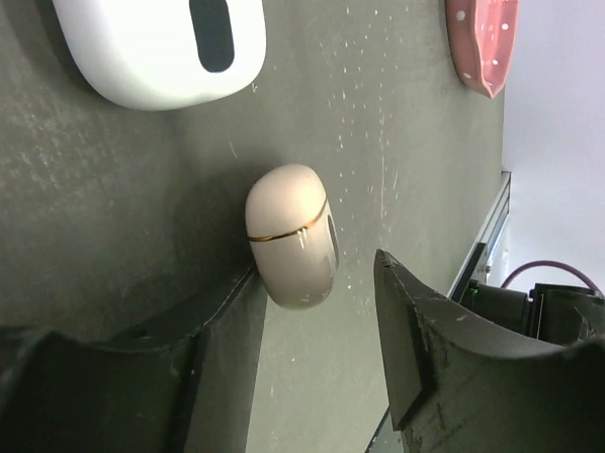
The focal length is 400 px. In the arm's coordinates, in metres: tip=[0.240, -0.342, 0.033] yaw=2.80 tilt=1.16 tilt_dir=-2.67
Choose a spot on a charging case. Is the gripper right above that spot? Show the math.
Charging case: pixel (161, 38)
Going straight down, the gripper lands at: (318, 261)
Error right in the image ≈ -0.066 m
Error up in the image ≈ 0.064 m
Image right, in the arm's axes = (cos(yaw), sin(yaw)) = (cos(2.80), sin(2.80)) = (-0.942, 0.335)
Image up, in the arm's axes = (-sin(yaw), cos(yaw)) = (-0.335, -0.942)
Move = error right * image right + error up * image up = -0.066 * (-0.942, 0.335) + 0.064 * (-0.335, -0.942) = (0.041, -0.082) m
Goal = tip + move = (0.240, -0.342) + (0.041, -0.082) = (0.281, -0.424) m
Length of the move = sqrt(0.041^2 + (-0.082)^2) = 0.092 m
Lined up (within 0.02 m)? 0.092 >= 0.02, so no
